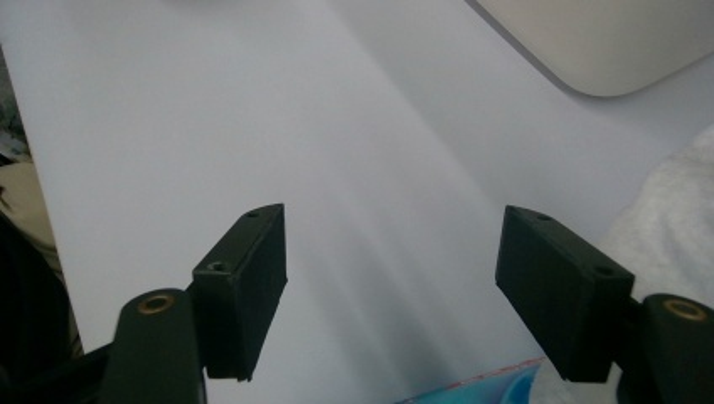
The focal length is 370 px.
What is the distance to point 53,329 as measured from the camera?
0.282 m

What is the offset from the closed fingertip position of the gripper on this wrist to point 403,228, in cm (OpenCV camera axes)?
(1.6, 0.8, 8.7)

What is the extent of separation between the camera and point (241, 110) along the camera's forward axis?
0.241m

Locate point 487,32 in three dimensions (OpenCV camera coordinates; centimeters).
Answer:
(9.1, -11.8, 25.3)

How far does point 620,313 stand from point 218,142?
0.222 m

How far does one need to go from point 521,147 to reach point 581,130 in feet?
0.125

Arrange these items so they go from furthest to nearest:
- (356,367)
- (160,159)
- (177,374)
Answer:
(160,159)
(356,367)
(177,374)

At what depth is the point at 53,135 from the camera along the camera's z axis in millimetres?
244

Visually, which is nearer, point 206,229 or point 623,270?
point 623,270

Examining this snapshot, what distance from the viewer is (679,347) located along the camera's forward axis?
0.054 m

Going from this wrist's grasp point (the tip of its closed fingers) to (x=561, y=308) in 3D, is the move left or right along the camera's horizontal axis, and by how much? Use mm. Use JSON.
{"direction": "right", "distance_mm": 33}

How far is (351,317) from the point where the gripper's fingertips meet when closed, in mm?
87

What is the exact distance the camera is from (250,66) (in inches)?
10.13

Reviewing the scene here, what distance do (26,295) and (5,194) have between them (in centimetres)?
11.4

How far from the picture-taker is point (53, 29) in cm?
28.7

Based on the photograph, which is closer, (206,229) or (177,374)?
(177,374)

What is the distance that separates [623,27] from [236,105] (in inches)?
10.13

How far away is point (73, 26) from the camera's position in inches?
11.32

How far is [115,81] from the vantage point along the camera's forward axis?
0.855 feet

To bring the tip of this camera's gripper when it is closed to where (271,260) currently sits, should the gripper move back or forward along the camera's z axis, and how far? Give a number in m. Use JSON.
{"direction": "back", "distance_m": 0.023}

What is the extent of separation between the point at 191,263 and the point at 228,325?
14.6 cm

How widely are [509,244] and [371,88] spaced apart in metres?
0.172

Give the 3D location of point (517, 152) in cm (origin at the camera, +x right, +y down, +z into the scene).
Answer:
(9.4, -2.9, 21.3)

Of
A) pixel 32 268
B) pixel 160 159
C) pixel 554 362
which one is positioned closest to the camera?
pixel 554 362

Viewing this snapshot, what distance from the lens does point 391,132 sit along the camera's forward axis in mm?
226

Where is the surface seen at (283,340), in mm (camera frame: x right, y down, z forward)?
(-36, 68, 180)

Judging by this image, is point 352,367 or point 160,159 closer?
point 352,367
